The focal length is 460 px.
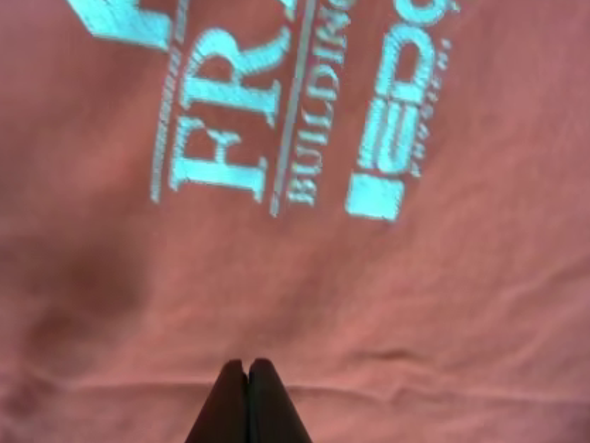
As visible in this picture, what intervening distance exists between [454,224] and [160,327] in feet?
0.28

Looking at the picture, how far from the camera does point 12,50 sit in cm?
9.4

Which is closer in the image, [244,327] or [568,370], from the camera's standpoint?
[244,327]

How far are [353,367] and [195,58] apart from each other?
0.10 m

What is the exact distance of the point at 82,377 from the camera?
11.5 cm

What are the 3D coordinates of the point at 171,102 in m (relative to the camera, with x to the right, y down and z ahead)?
(-0.029, -0.028, 0.106)

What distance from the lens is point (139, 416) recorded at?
4.80 inches

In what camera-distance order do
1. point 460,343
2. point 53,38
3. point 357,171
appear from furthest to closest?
1. point 460,343
2. point 357,171
3. point 53,38

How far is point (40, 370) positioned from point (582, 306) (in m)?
0.16

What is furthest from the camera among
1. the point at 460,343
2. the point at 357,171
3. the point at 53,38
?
the point at 460,343

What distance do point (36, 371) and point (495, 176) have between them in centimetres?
13.5

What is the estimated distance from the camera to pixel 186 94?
106 mm

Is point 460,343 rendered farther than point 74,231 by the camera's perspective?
Yes

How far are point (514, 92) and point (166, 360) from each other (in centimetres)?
11.9

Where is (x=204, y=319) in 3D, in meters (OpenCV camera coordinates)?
(-0.024, 0.026, 0.121)

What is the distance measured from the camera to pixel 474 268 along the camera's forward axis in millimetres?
141

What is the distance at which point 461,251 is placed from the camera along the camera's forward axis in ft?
0.45

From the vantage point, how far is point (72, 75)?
9.8 cm

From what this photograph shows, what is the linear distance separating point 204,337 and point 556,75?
0.12m

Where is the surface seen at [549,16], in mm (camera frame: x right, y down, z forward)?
(67, -54, 127)

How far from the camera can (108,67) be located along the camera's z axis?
100mm

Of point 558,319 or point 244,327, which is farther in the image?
point 558,319

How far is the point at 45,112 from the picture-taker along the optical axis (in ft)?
0.32
